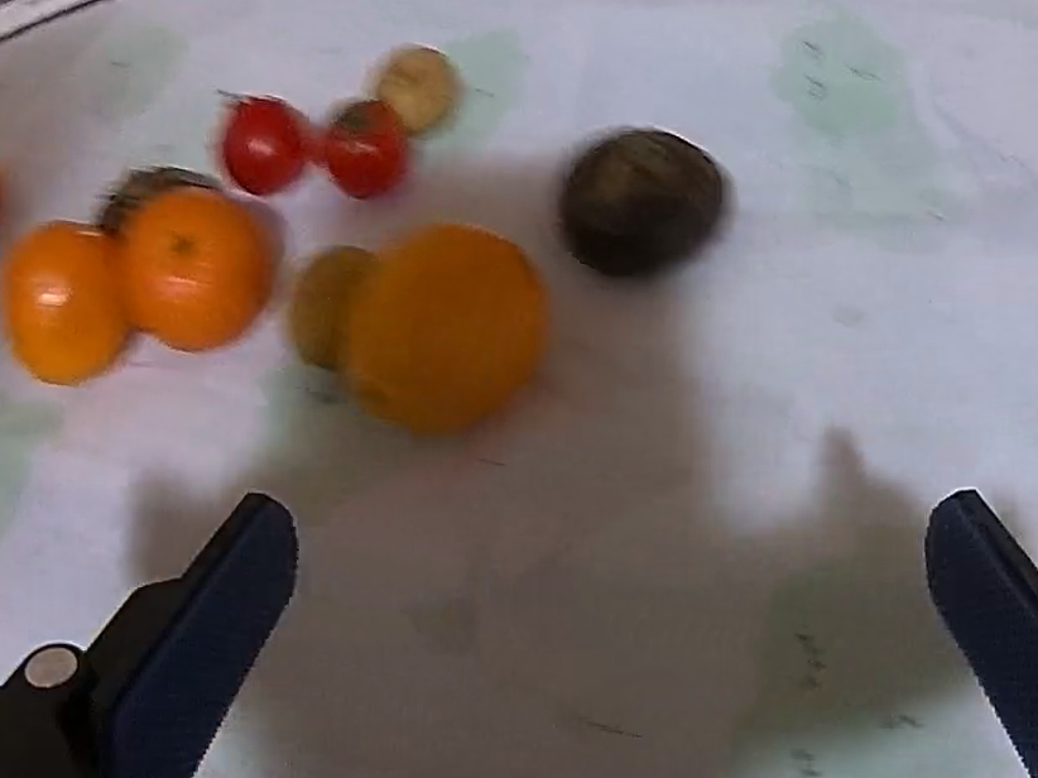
Would a gripper moving from the small orange at column 61, row 302 to the red tomato at column 363, row 148 need to go leftward in the frame?
=> no
Starting from the centre of the picture, which direction leads toward the red tomato at column 363, row 148, left or right?
=> left
Which way must the camera pan, left or right, for the small orange at column 61, row 302 to leave the frame without ever passing the middle?
=> right
